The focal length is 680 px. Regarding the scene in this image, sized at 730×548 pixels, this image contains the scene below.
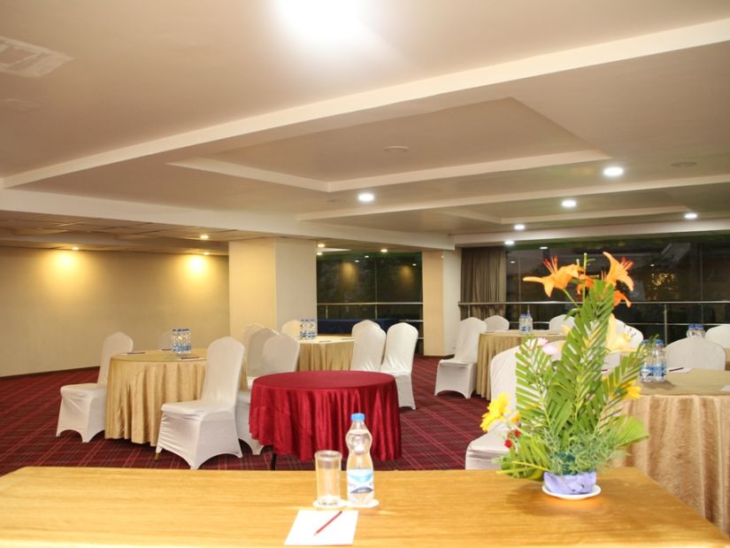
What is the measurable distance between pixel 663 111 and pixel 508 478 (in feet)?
10.2

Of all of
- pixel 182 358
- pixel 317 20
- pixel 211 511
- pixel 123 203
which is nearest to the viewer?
pixel 211 511

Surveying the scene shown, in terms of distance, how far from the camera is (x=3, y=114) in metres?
4.51

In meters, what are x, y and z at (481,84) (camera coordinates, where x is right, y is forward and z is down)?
(0.65, 3.74, -1.05)

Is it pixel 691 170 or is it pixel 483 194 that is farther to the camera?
pixel 483 194

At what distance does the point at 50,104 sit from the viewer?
169 inches

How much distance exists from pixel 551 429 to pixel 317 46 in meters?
2.32

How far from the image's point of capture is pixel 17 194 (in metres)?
7.01

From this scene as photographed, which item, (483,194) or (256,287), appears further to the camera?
(256,287)

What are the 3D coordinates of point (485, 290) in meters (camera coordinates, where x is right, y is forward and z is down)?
(2.59, 14.61, 0.36)

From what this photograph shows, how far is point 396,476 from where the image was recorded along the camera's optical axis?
7.20ft

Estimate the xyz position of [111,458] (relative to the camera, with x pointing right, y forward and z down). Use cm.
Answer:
(-218, 582, 158)

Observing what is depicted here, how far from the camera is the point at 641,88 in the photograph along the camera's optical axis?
381cm

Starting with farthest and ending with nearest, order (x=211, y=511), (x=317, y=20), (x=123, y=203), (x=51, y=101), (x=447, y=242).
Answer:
1. (x=447, y=242)
2. (x=123, y=203)
3. (x=51, y=101)
4. (x=317, y=20)
5. (x=211, y=511)

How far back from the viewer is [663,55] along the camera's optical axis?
328 centimetres

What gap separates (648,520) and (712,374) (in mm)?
2944

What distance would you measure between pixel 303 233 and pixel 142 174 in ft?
14.1

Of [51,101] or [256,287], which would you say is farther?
[256,287]

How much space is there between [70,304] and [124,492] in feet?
37.2

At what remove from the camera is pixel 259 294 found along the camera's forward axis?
35.8ft

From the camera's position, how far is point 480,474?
2189 mm

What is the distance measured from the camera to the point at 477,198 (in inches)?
348

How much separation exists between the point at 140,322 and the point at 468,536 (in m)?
12.7
